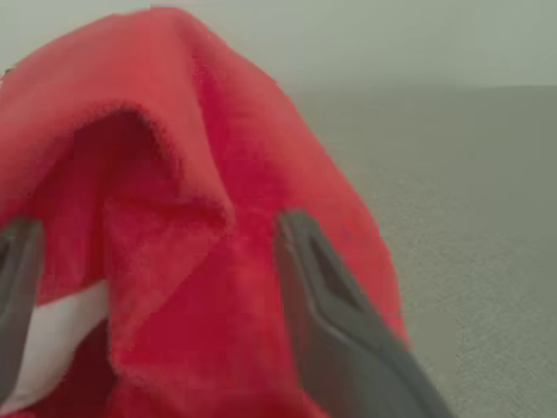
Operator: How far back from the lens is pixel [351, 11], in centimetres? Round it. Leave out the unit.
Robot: 68
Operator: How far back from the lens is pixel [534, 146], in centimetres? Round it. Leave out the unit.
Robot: 45
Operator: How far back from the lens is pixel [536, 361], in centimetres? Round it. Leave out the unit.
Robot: 28
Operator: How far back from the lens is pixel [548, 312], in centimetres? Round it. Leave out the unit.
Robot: 31
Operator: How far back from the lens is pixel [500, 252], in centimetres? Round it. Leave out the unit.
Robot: 33
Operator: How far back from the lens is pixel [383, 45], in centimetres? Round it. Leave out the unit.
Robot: 75
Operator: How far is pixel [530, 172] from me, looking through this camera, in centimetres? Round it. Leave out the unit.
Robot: 41
